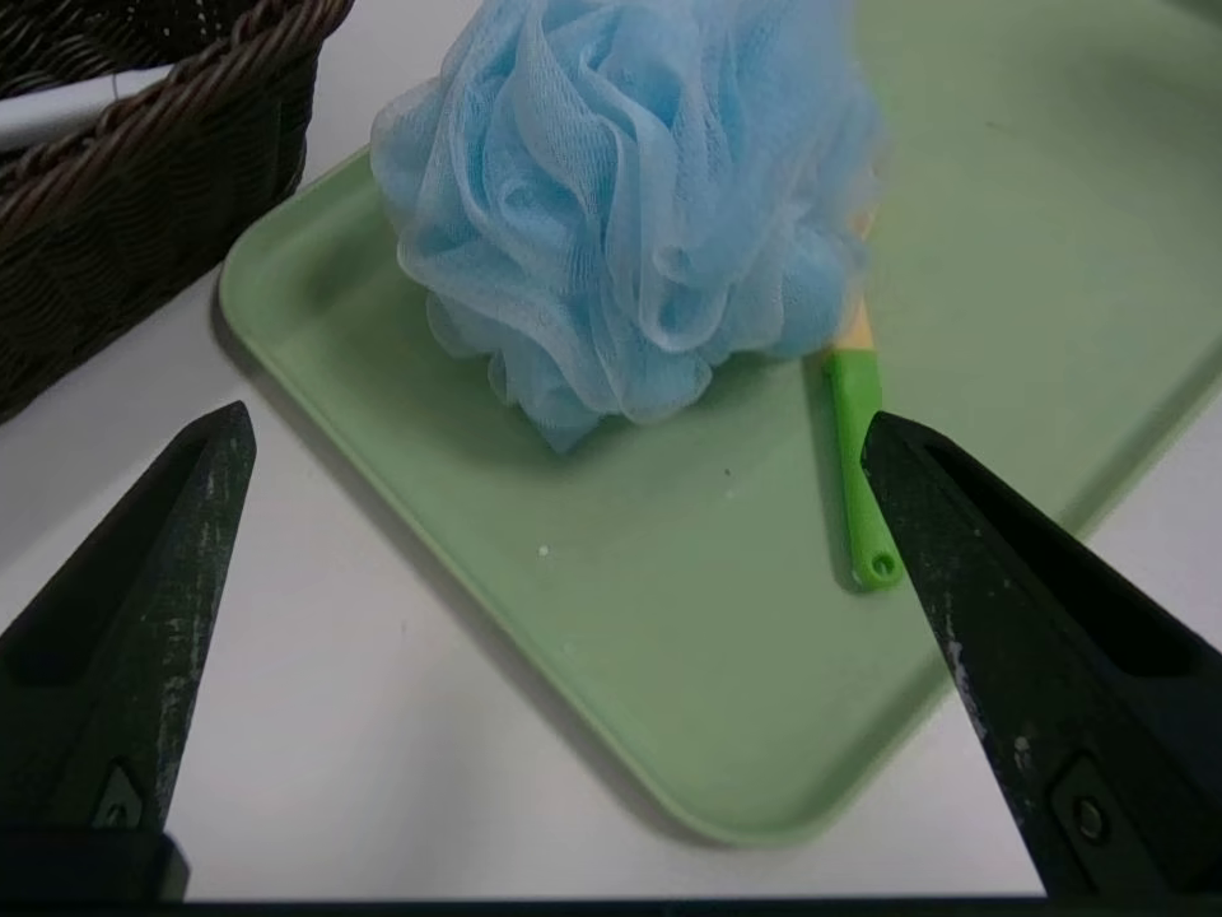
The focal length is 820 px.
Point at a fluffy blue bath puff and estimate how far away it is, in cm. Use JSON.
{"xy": [623, 163], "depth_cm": 18.8}
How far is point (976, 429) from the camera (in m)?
0.26
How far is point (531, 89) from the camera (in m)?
0.19
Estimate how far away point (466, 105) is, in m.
0.20
